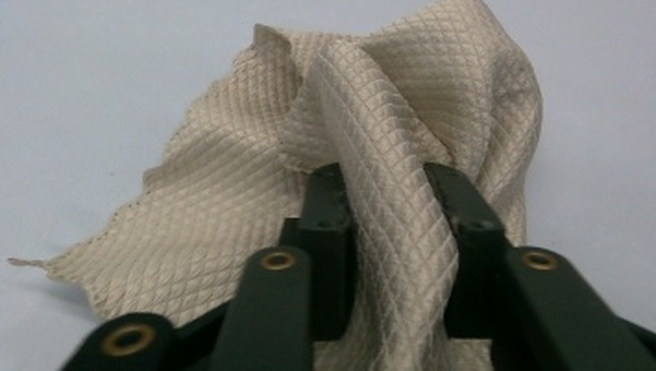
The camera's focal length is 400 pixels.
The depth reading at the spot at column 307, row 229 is 73mm.
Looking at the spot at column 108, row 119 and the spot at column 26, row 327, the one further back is the spot at column 108, row 119.
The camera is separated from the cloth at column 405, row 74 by 92mm.
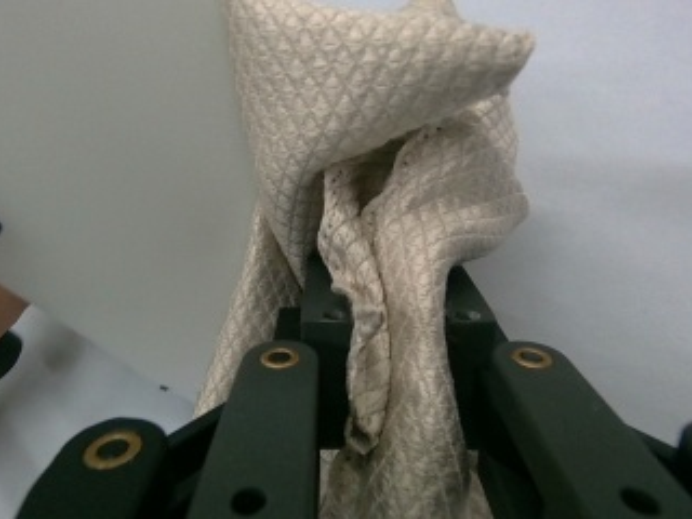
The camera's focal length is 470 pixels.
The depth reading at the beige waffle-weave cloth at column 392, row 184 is 85mm.
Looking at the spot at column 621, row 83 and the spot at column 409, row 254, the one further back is the spot at column 621, row 83.
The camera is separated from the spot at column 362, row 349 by 77mm.
